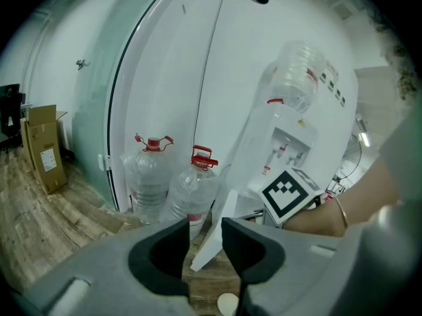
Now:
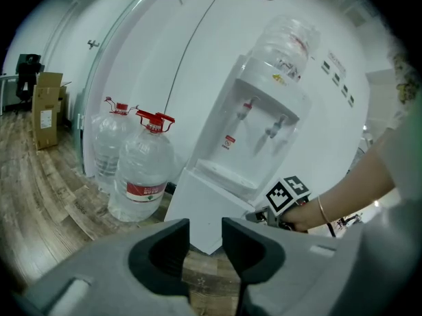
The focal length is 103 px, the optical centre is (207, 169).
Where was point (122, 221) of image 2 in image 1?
hidden
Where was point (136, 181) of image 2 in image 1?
[196, 212]
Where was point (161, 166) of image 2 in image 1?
[213, 195]
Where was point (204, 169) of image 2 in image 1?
[253, 193]
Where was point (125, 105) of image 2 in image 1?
[157, 141]
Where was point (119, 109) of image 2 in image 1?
[152, 146]
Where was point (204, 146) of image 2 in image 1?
[251, 177]
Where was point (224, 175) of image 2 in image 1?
hidden
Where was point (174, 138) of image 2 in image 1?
hidden
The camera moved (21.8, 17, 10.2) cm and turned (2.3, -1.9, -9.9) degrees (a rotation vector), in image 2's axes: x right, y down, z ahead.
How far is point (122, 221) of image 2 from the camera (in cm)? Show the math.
Match in image 1: hidden, so can't triangulate
Depth by eye ≈ 41.4 cm
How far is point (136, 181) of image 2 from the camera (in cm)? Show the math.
Match in image 1: (196, 212)
Lens distortion: too large to triangulate
Depth by eye ≈ 37.6 cm
